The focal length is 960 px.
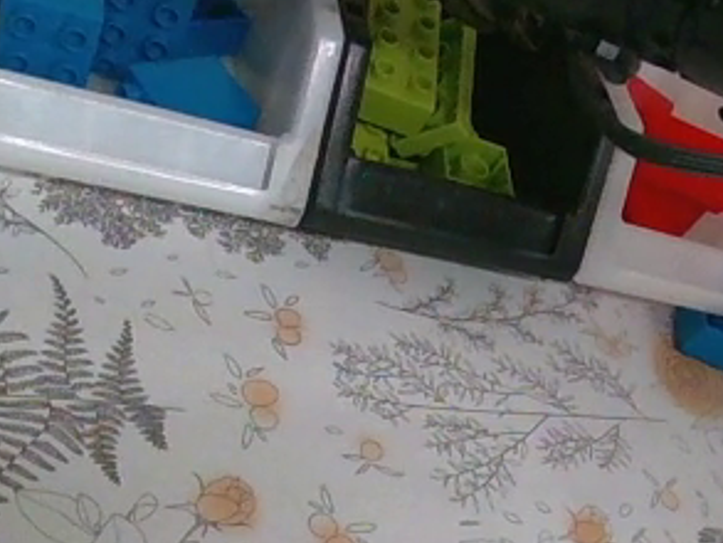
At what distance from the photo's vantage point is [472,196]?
375mm

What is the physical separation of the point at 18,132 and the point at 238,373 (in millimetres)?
103

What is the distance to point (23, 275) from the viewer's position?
32.1cm

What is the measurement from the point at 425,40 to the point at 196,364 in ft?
0.539

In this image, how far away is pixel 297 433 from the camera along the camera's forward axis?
1.063ft

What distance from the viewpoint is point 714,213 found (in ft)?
1.570

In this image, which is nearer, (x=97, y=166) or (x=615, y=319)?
(x=97, y=166)

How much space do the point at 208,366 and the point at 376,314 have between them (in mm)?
76

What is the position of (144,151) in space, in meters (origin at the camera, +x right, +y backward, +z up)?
(-0.071, -0.328, 0.039)

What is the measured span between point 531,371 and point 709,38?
18.1cm

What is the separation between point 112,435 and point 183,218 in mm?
99

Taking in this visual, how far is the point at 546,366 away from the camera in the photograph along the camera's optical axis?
0.397 metres

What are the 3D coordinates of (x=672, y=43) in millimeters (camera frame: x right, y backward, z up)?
(82, -252, 59)

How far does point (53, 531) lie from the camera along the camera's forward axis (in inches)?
10.55

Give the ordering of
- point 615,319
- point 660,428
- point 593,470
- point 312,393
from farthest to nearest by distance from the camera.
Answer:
point 615,319 → point 660,428 → point 593,470 → point 312,393

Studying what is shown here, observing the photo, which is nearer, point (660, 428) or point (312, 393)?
point (312, 393)

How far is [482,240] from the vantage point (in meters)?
0.381

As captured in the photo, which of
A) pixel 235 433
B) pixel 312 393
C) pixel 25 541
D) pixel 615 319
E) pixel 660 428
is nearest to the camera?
pixel 25 541

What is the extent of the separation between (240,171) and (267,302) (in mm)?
49

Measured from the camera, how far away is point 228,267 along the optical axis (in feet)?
1.180

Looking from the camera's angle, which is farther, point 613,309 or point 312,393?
point 613,309

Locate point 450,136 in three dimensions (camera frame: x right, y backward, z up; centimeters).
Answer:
(3.6, -39.2, 5.3)

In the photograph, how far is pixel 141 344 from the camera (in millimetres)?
322
